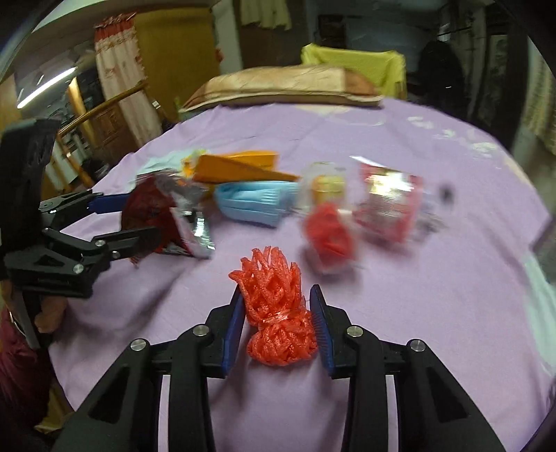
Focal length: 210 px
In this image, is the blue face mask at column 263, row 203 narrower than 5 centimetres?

yes

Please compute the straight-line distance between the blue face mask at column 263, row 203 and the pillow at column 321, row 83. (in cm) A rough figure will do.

about 49 centimetres

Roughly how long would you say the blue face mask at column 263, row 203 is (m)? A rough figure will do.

about 0.07 metres

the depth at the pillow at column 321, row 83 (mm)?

about 463 millimetres

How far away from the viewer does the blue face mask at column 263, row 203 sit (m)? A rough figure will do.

about 0.18 metres

